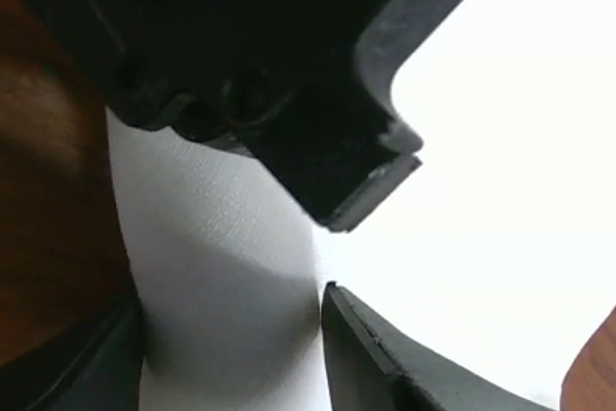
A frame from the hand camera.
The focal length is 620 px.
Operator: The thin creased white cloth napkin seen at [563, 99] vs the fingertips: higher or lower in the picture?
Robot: Higher.
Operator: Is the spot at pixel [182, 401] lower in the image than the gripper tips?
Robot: Yes.
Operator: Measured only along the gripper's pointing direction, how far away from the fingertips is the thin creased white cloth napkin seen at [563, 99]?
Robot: 2.9 inches.
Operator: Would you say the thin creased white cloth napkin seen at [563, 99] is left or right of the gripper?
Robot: Right.
